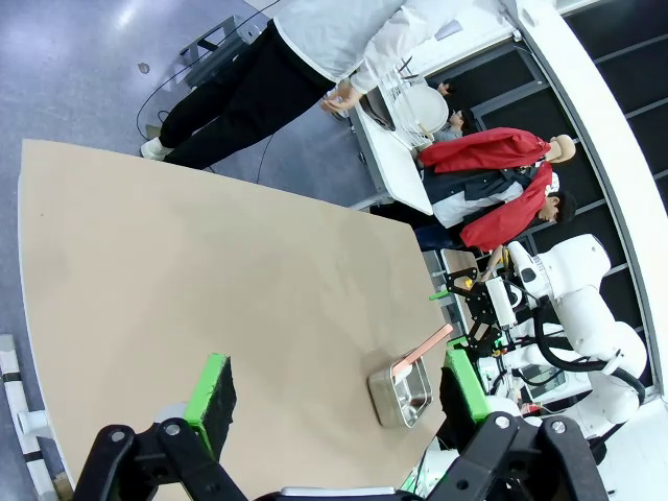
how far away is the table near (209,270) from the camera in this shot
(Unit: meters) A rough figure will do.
It's about 0.45 meters away.
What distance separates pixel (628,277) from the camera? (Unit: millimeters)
It's roughly 3372 millimeters from the lens.
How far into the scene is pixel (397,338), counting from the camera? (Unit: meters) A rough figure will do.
Maybe 0.84 meters.
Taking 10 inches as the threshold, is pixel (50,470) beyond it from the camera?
yes
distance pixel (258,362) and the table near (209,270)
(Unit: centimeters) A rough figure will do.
~13 centimeters
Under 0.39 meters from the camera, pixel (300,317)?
no
